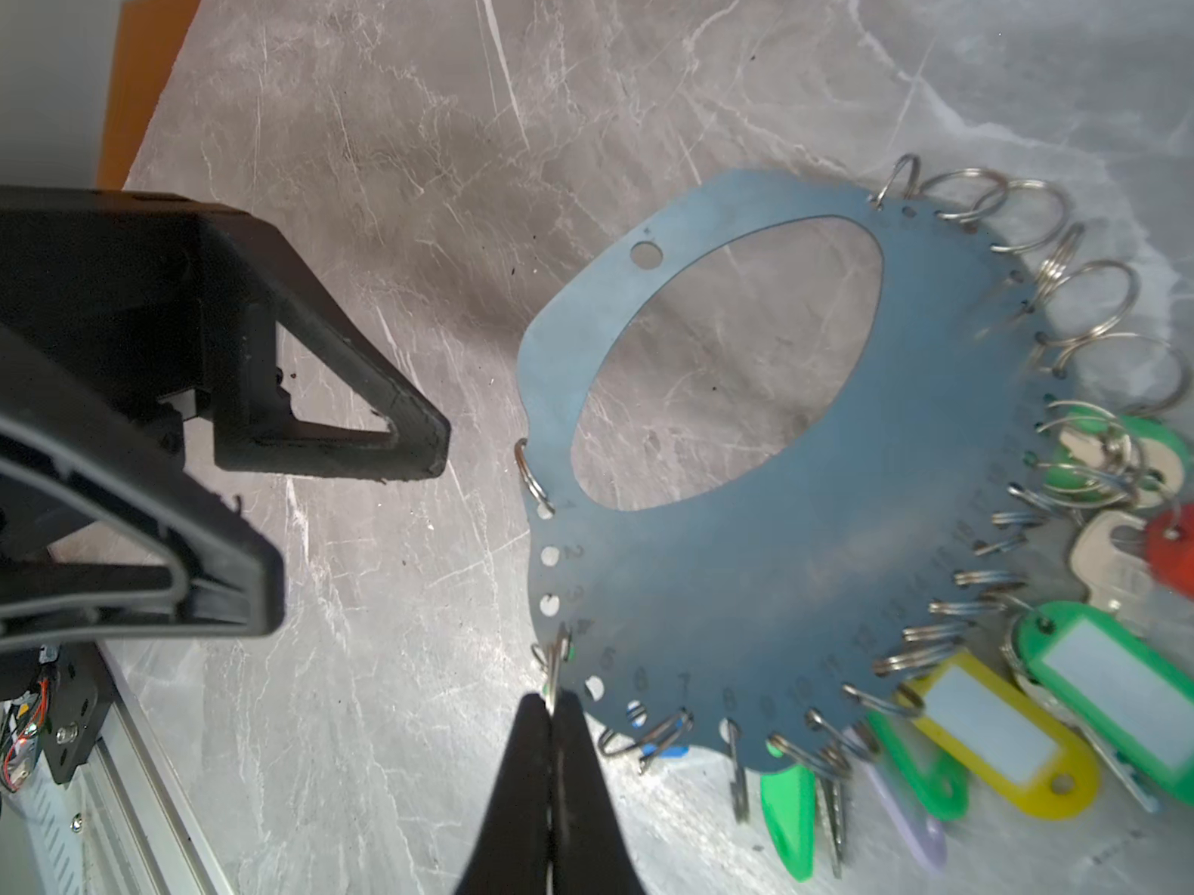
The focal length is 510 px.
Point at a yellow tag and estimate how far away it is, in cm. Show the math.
Pixel: (982, 720)
Opposite edges: (976, 773), (1031, 702)
Size in pixels = √((1031 - 976)² + (773 - 702)²) = 90 px
Actual size ≈ 2.1 cm
Distance from the camera = focal length · actual size / size in pixels = 510 · 2.1 / 90 = 11.9 cm
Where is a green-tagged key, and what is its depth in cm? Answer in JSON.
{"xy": [1149, 732], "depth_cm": 11.8}
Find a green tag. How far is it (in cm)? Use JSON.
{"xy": [937, 776], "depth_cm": 13.5}
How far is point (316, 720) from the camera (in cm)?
24.9
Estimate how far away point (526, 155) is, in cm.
25.5
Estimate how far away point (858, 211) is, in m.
0.173
